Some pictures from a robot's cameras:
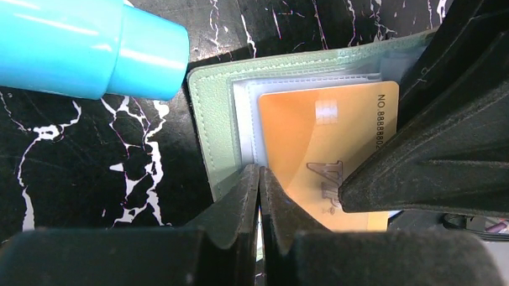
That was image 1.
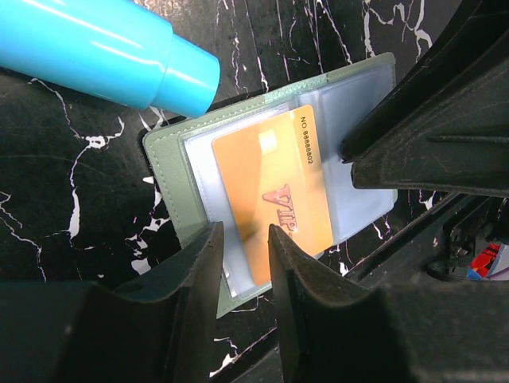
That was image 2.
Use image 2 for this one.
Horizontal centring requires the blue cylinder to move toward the right.
